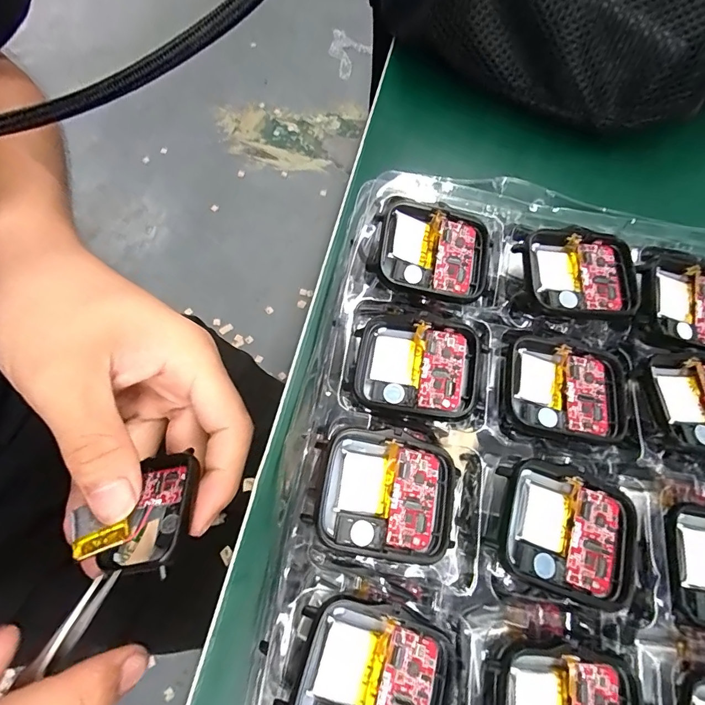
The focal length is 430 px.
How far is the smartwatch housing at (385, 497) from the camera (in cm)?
13.7
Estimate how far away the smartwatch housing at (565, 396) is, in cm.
16.0
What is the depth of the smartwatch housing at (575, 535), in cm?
13.8
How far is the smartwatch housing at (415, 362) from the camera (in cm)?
15.8
